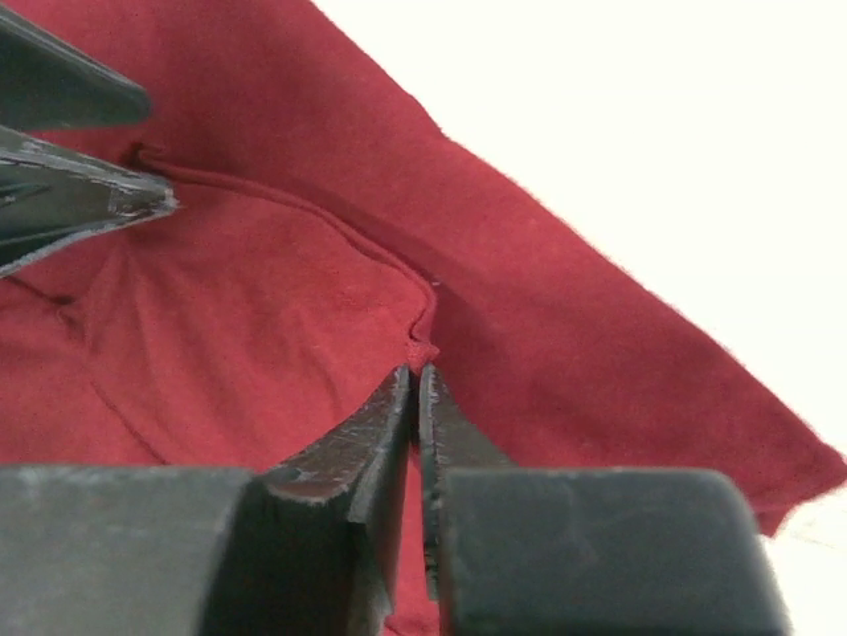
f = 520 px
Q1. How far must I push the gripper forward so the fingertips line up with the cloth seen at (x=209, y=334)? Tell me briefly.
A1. About 4.9 centimeters, forward only.

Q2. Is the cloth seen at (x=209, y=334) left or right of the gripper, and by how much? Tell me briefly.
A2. Maybe 8.8 centimeters to the left.

